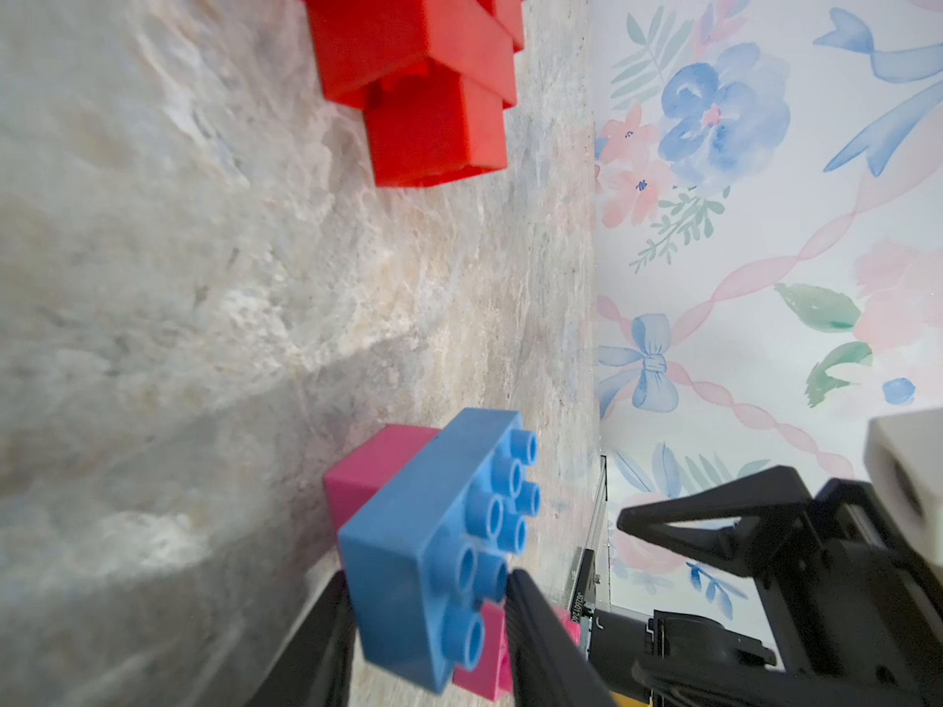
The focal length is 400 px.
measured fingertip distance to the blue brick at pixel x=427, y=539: 0.030 meters
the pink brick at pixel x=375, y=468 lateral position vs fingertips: 0.014 meters left
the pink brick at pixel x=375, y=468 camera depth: 0.098 meters
